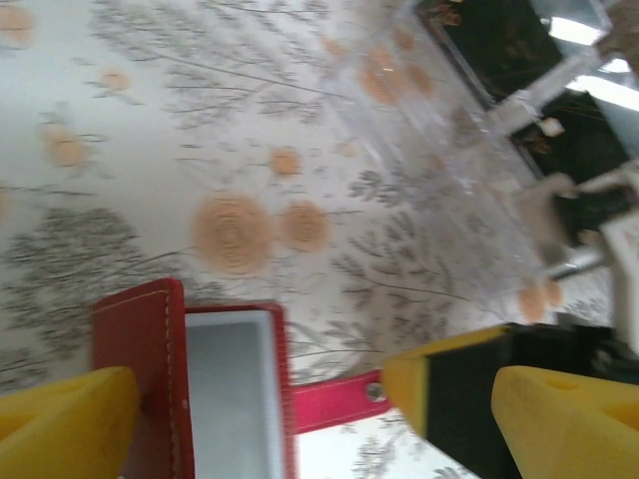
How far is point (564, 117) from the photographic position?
252 millimetres

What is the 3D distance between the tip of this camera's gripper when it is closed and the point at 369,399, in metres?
0.125

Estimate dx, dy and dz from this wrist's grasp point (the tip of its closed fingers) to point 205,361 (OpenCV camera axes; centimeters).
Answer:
(-5.3, 1.9, 7.6)

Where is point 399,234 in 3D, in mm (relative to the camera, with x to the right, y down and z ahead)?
(51, -4, 257)

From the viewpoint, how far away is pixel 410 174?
278 mm

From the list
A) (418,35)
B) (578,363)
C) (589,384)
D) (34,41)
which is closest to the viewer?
(589,384)

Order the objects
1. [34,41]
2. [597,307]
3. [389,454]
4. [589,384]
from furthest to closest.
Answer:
[597,307] → [389,454] → [34,41] → [589,384]

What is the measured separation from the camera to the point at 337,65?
0.263 meters

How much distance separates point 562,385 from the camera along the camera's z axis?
0.079 m

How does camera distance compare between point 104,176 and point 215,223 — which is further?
point 215,223

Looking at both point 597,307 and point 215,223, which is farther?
point 597,307

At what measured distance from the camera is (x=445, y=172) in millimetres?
301

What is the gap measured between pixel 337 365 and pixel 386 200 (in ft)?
0.366

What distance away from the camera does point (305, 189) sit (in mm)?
223

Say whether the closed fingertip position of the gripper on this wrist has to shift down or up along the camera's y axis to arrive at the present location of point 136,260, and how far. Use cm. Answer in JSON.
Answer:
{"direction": "up", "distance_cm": 2.5}

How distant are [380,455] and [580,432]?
16.0 centimetres

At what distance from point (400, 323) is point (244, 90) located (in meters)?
0.165

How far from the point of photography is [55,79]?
164mm

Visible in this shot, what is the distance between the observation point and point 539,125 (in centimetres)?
25.9

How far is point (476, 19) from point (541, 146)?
0.310 feet

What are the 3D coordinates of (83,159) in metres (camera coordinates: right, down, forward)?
(-0.101, -0.034, 0.163)

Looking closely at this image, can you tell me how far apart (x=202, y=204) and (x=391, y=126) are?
0.155m

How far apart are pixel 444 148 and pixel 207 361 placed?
0.781 feet

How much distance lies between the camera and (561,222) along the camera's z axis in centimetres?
14.8

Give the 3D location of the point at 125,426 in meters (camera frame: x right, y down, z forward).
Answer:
(-0.046, 0.043, 0.089)

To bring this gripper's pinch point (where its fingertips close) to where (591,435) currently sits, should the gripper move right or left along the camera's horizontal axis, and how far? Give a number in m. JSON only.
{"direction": "right", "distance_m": 0.047}
